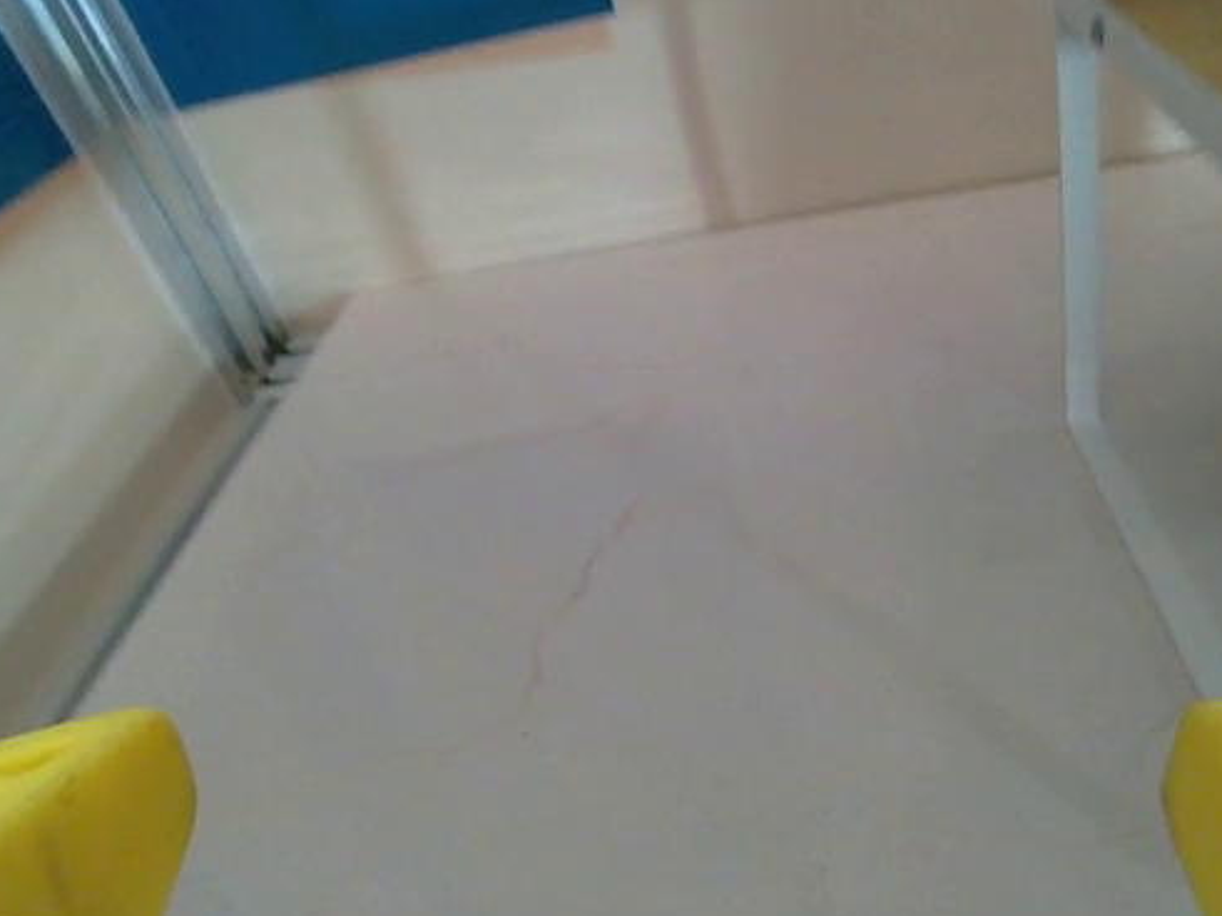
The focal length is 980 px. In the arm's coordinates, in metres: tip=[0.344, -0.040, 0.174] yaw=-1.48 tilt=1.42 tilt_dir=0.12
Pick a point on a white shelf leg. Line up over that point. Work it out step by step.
White shelf leg: pixel (1078, 123)
Going straight down, the gripper lands: below the picture
Error right in the picture ≈ 0.117 m
Error up in the picture ≈ 0.229 m
Picture right, in the arm's axes = (cos(yaw), sin(yaw)) = (cos(-1.48), sin(-1.48)) = (0.091, -0.996)
Picture up, in the arm's axes = (-sin(yaw), cos(yaw)) = (0.996, 0.091)
Move = error right * picture right + error up * picture up = 0.117 * (0.091, -0.996) + 0.229 * (0.996, 0.091) = (0.239, -0.096) m
Target = tip + move = (0.344, -0.040) + (0.239, -0.096) = (0.583, -0.136) m
Distance to move = sqrt(0.239^2 + (-0.096)^2) = 0.258 m
Already lined up (within 0.02 m)? 0.258 >= 0.02, so no
